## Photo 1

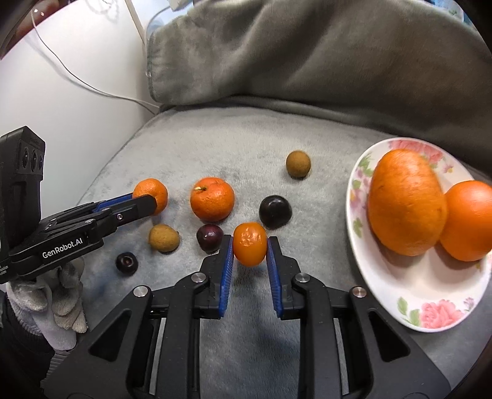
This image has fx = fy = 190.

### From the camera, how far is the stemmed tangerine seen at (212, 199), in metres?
0.156

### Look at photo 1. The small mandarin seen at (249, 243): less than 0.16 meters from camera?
Yes.

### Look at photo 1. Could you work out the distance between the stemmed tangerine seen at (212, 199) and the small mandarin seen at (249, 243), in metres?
0.061

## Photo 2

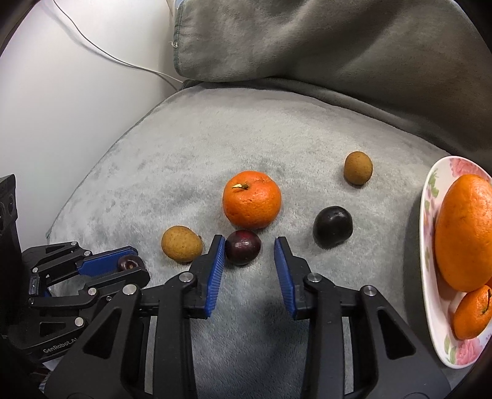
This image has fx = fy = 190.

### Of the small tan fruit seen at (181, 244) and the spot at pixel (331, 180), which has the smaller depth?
small tan fruit seen at (181, 244)

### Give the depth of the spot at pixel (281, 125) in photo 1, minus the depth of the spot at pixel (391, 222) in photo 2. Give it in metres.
0.126

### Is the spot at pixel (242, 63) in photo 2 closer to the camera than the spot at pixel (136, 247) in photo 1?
No.

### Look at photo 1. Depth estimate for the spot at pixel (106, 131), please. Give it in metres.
0.296

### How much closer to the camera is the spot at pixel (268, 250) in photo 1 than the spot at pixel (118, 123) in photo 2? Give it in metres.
0.163

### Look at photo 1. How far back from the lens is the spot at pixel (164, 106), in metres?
0.354

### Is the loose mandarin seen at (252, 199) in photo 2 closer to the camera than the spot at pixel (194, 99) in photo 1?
Yes.

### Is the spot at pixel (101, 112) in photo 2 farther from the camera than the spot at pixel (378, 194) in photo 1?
Yes.

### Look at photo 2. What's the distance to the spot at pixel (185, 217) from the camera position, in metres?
0.152

